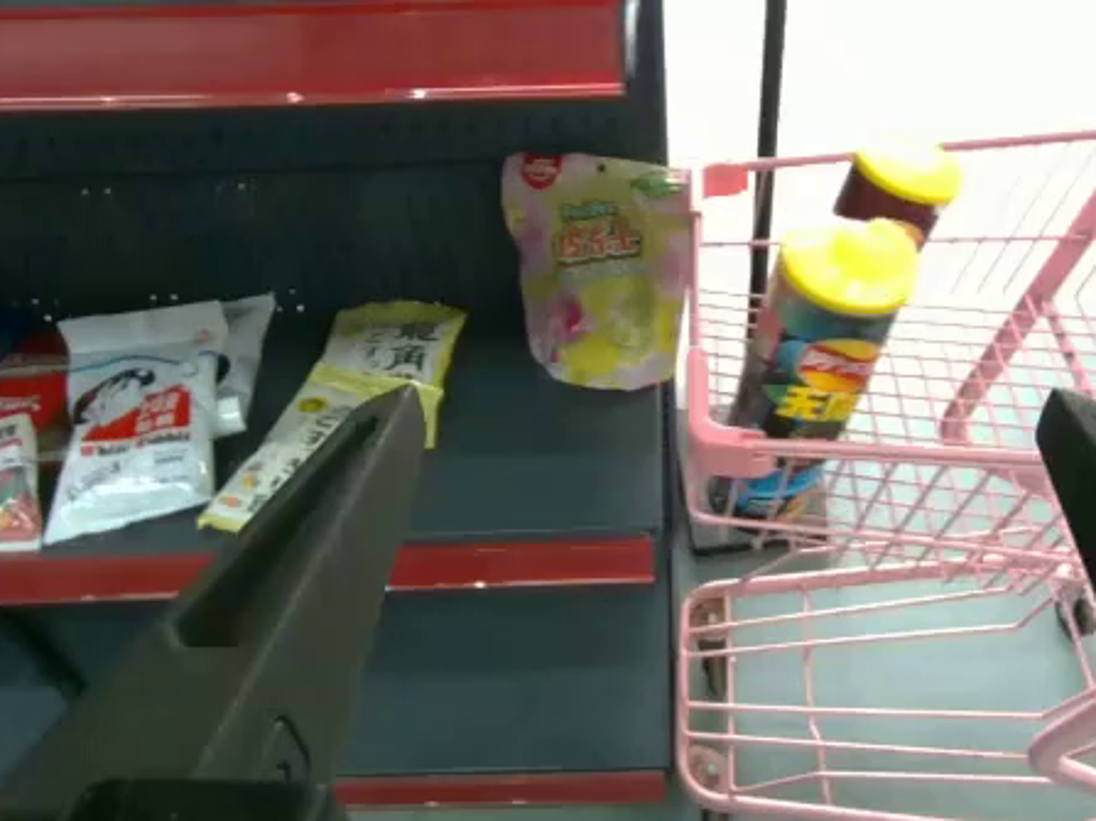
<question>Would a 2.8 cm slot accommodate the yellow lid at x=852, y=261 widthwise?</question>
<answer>no</answer>
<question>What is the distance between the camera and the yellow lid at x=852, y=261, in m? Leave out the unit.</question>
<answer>0.386</answer>
